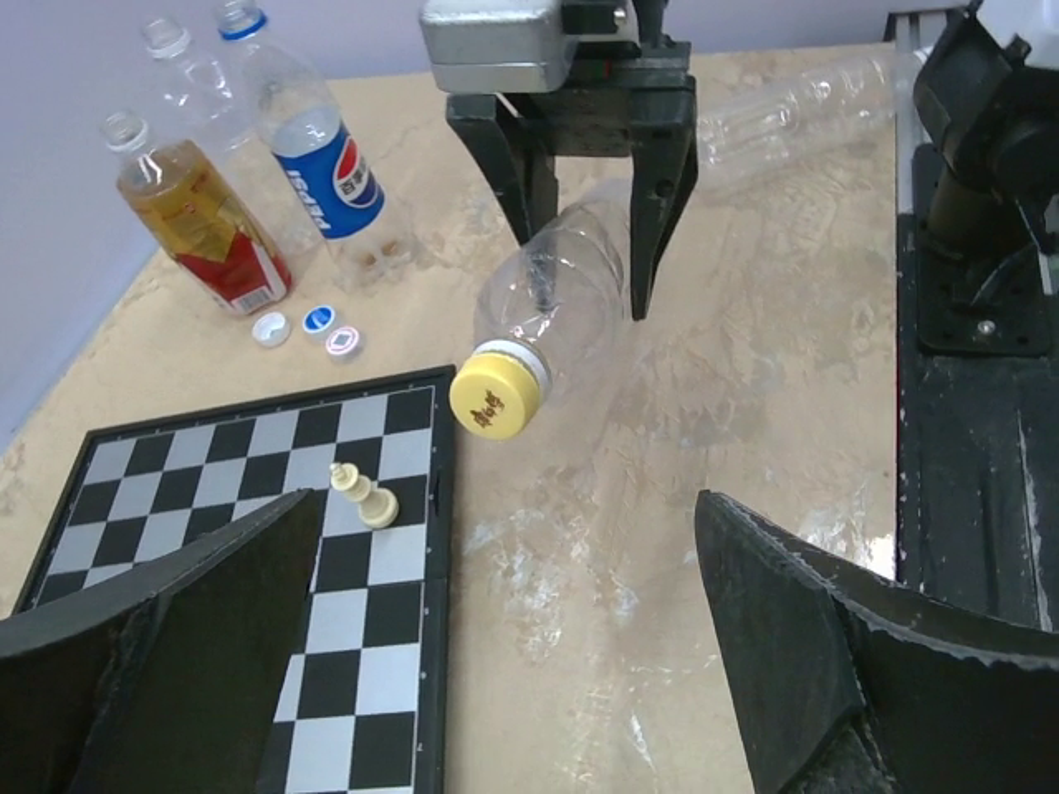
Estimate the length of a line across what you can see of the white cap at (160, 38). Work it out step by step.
Actual size ≈ 3.1 cm
Edge pixels: (145, 45), (185, 29)
Apparent size = √((185 − 145)² + (45 − 29)²) = 43 px
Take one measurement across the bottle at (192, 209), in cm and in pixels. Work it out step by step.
Actual size ≈ 6.9 cm
Edge pixels: (157, 238), (225, 183)
Apparent size = √((225 − 157)² + (238 − 183)²) = 87 px
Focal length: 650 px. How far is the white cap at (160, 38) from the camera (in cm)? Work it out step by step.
Depth = focal length × actual size ÷ apparent size = 650 × 3.1 ÷ 43 = 46.9 cm
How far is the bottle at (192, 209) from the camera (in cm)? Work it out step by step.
Depth = focal length × actual size ÷ apparent size = 650 × 6.9 ÷ 87 = 51.6 cm
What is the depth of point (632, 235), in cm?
28.5
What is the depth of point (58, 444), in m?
0.548
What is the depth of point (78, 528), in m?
0.464
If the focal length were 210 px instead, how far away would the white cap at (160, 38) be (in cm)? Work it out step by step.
Depth = focal length × actual size ÷ apparent size = 210 × 3.1 ÷ 43 = 15.1 cm
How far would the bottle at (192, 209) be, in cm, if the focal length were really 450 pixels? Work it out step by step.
Depth = focal length × actual size ÷ apparent size = 450 × 6.9 ÷ 87 = 35.7 cm
